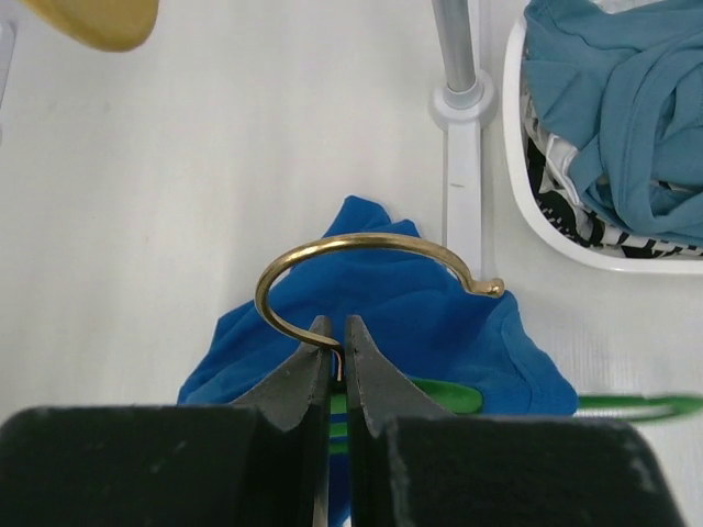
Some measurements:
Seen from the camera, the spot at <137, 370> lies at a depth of 445 mm.
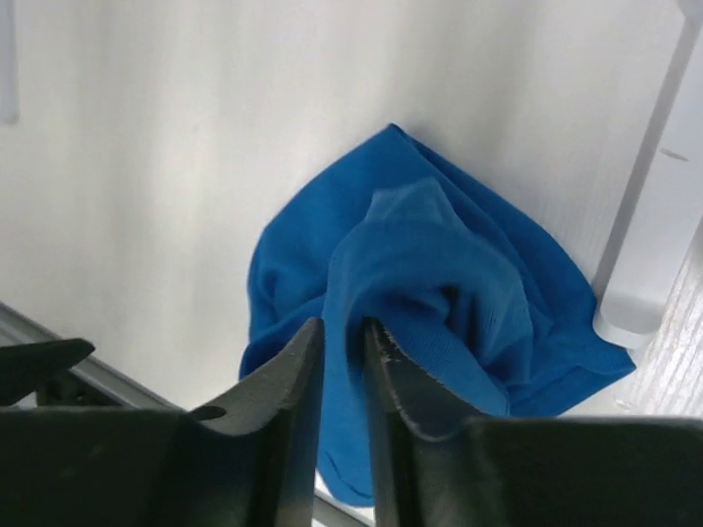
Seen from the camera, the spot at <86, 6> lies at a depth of 409 mm.
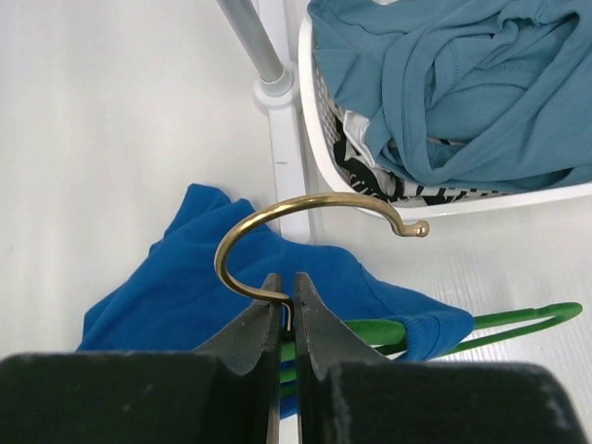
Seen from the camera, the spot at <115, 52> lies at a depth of 488 mm.
